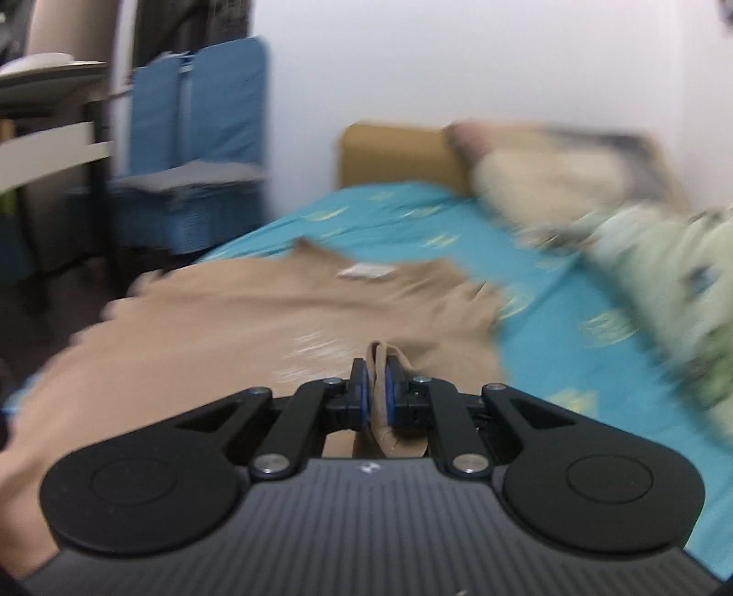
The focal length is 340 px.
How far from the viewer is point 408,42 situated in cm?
86.5

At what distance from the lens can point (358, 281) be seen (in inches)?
14.62

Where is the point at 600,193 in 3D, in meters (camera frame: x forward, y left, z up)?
(0.633, -0.521, 0.206)

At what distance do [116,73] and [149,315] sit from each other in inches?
74.73

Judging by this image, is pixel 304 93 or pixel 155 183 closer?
pixel 155 183

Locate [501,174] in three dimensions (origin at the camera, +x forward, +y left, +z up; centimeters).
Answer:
(66.9, -27.7, 23.3)

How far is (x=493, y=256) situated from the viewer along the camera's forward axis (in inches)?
19.32

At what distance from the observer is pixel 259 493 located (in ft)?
0.154

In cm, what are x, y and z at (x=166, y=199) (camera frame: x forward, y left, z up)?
(79.0, 56.4, 23.1)

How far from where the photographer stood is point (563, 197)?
2.059 ft

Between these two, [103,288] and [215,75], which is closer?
[215,75]

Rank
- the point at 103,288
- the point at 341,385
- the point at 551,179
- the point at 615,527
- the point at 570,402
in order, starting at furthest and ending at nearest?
the point at 103,288, the point at 551,179, the point at 570,402, the point at 341,385, the point at 615,527

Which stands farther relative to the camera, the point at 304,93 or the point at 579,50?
the point at 304,93

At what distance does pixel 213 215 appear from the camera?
35.88 inches

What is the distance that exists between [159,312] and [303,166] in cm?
95.3

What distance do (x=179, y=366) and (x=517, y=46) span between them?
112.1 cm

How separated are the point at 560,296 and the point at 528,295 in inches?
2.51

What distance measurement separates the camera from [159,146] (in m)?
1.138

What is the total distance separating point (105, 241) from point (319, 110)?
2.574ft

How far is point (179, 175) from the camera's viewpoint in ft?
2.863

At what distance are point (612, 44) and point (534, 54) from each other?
0.296 meters

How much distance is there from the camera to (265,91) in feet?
3.397

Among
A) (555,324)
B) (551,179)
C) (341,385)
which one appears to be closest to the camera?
(341,385)
